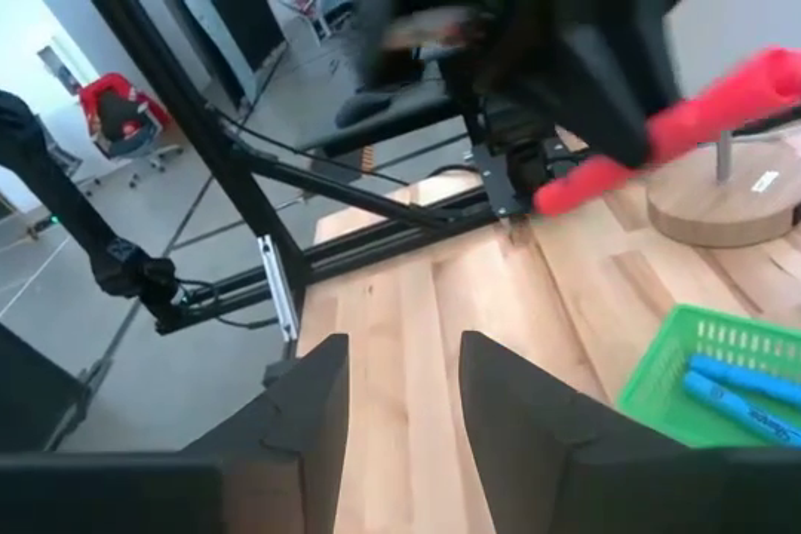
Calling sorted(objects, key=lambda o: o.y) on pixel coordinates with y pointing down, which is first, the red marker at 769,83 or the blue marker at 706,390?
The red marker
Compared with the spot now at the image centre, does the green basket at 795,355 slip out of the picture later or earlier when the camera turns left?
Earlier
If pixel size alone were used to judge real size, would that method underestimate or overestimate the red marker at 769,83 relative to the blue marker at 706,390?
Overestimate
